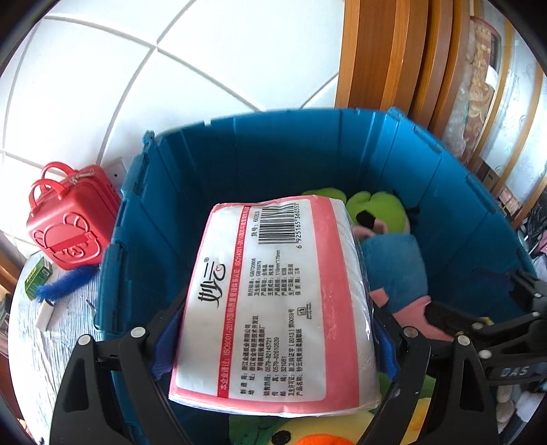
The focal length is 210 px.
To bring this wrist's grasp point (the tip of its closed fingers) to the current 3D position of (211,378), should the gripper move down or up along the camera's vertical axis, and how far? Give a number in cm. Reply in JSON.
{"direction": "down", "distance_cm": 2.5}

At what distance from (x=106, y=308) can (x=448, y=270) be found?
0.374 m

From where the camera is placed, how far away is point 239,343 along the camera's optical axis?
75mm

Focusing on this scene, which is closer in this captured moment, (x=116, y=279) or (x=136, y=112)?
(x=116, y=279)

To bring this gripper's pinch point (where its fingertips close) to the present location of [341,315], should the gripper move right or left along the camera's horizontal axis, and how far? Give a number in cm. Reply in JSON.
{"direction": "right", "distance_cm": 2.9}

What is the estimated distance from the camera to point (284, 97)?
472mm

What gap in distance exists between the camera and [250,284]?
90mm

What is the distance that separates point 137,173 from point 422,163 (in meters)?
0.361

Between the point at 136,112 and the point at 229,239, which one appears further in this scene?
the point at 136,112

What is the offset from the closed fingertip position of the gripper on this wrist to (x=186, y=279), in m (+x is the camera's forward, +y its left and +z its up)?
(0.086, 0.096, -0.019)

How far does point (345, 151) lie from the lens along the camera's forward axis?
0.324 metres

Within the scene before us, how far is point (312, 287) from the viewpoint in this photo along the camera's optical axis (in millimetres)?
87

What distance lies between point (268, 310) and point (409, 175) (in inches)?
12.32

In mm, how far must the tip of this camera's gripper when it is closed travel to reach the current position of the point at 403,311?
145

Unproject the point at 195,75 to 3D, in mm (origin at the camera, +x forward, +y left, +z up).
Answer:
(357, 174, 351)

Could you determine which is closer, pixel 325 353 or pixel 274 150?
pixel 325 353

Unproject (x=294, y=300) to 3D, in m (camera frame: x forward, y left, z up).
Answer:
(0.084, -0.009, -0.029)

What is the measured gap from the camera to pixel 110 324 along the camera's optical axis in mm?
84

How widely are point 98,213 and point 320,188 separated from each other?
0.459m

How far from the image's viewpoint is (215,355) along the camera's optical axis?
0.239ft

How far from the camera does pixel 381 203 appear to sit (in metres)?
0.289

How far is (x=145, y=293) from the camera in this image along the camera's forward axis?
0.130 meters

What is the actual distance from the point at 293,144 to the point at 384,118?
0.171 m

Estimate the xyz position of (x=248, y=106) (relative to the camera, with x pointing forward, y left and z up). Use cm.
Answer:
(46.4, 6.0, 31.4)

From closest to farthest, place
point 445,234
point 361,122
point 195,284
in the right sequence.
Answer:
point 195,284, point 445,234, point 361,122

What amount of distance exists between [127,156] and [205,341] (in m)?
0.562

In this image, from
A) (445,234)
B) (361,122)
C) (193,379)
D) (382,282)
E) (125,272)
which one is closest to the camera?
(193,379)
